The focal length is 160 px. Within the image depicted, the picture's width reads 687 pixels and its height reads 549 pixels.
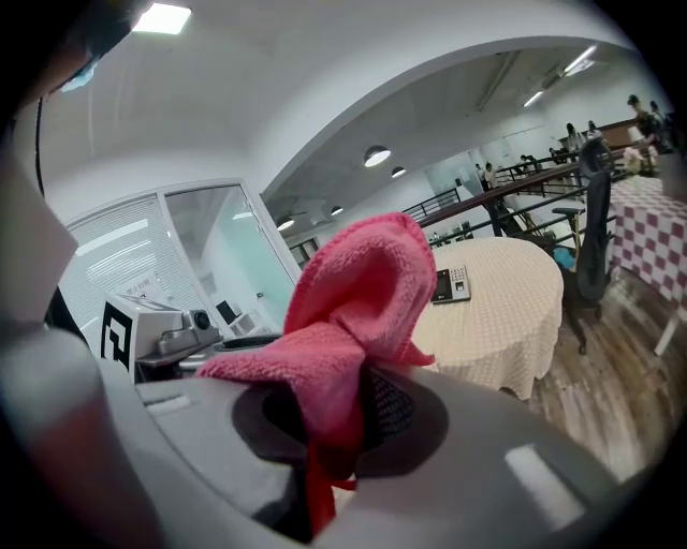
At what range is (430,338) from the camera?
53.1cm

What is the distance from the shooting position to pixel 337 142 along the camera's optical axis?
13.142 feet

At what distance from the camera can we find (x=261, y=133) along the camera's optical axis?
1698 mm

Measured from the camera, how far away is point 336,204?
7.191 meters

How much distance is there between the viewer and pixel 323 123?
1.317 m

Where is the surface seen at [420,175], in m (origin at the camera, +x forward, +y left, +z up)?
(6.303, -3.426, 4.412)

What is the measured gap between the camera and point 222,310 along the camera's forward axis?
1.396 meters

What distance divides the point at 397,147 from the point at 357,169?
1.783 m

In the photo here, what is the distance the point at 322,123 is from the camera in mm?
1322

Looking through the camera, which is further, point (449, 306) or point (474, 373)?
point (449, 306)

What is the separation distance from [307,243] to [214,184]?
5761 mm

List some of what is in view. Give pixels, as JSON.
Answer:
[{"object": "office chair", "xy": [592, 232]}, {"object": "checked table", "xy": [658, 220]}]

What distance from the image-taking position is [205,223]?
1425 mm

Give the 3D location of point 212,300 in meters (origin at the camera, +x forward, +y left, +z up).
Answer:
(1.250, 1.231, -0.262)

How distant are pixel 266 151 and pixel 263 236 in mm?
1170

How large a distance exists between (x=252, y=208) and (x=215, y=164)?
806 mm

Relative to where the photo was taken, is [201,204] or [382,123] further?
[382,123]
